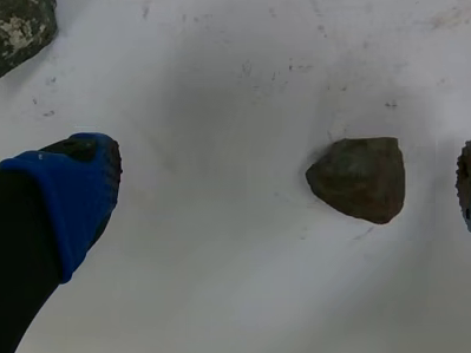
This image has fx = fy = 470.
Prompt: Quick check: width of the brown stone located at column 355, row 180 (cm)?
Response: 2.5

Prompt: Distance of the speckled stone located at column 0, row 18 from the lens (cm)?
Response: 10.3

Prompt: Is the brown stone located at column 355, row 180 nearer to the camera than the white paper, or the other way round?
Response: brown stone

